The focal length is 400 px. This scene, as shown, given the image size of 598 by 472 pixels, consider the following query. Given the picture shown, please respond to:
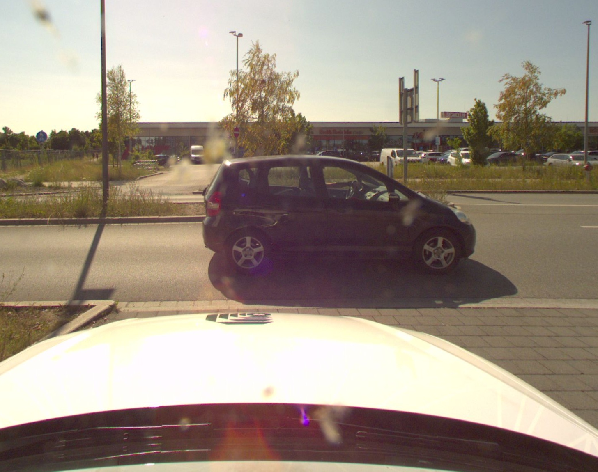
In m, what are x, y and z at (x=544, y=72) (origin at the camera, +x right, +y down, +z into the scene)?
(13.38, -9.02, 23.33)

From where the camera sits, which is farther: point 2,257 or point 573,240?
point 573,240

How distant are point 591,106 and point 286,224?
3313 cm

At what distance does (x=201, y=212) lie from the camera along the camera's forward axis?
5097 mm

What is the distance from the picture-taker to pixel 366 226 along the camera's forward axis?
545 centimetres

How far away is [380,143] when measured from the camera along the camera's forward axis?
6600cm

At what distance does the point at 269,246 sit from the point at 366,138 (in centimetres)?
7046

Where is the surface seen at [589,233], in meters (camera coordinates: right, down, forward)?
(5.24, -0.13, 8.43)

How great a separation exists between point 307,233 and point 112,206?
5.72 metres

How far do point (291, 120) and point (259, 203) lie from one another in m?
19.0

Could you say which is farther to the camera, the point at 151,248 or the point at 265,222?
the point at 151,248

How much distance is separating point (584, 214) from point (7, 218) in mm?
13377

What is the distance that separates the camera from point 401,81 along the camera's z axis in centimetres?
1761

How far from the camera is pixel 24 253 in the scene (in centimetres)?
581

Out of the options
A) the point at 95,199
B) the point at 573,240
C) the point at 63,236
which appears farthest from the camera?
the point at 95,199

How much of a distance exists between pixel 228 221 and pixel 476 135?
2826 cm

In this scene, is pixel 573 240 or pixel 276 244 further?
pixel 573 240

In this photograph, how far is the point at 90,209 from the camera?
882 cm

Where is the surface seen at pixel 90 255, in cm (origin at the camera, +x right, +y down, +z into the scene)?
(-322, 33, 586)

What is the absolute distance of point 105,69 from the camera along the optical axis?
8672 millimetres

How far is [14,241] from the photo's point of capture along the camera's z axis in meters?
6.59

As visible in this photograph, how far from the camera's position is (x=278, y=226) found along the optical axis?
205 inches

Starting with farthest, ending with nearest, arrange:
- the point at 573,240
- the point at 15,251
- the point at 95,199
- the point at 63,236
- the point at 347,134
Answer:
the point at 347,134 → the point at 95,199 → the point at 573,240 → the point at 63,236 → the point at 15,251
